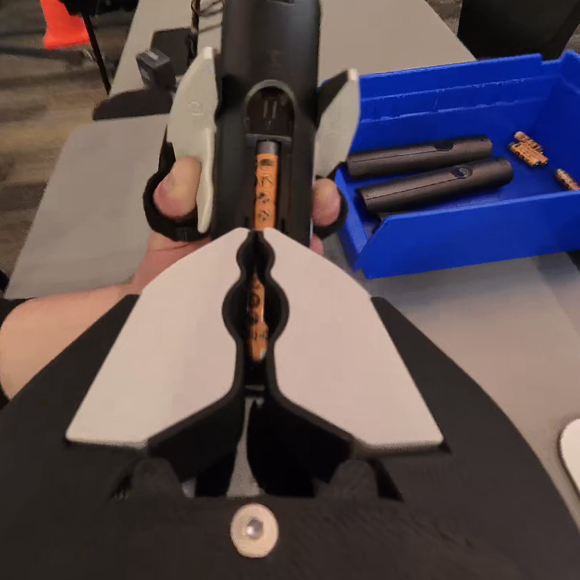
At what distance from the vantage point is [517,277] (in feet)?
1.31

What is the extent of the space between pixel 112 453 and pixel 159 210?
14.3cm

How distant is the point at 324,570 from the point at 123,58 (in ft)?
3.44

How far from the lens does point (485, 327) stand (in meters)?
0.37

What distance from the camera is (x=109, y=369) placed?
7.4 centimetres

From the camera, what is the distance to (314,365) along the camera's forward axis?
0.261 ft

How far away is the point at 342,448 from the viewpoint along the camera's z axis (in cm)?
6.8

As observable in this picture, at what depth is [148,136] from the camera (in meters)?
0.53

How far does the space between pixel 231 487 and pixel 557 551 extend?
0.886ft

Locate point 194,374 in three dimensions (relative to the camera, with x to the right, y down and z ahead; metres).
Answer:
(-0.019, 0.016, 0.075)

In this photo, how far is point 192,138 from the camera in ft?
0.56

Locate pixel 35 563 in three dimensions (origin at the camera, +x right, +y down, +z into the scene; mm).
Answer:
(-31, 32, 46)

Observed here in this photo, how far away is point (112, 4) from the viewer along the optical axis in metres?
1.77

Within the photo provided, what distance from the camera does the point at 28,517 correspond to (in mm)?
53

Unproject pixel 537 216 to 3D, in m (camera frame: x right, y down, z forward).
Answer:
(0.200, -0.064, 0.339)

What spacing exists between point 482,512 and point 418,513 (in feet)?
0.04

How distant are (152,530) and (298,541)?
18mm
